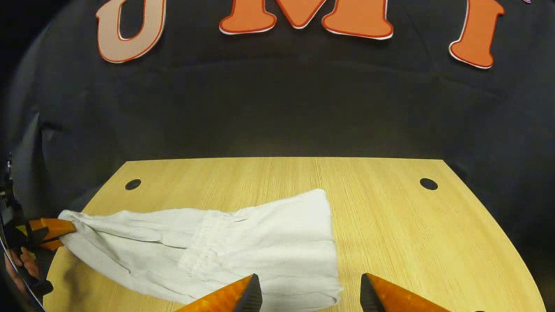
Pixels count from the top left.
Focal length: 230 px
<question>Find which of the spot at pixel [266, 230] and the spot at pixel [297, 291] lies farther from the camera.</question>
<answer>The spot at pixel [266, 230].</answer>
<question>How far is the spot at pixel [348, 221] from me, looking through this camera?</question>
<answer>42.5 cm.</answer>
<question>Depth of the spot at pixel [326, 292] from the viewer?</question>
<answer>26.4 cm.</answer>
<question>Does the spot at pixel [168, 61] appear closer to the camera than the spot at pixel [447, 300] in this picture? (Y/N)</question>
<answer>N.</answer>
<question>How far away from the viewer does the spot at pixel [251, 157] sit?</question>
<answer>69.3 cm.</answer>
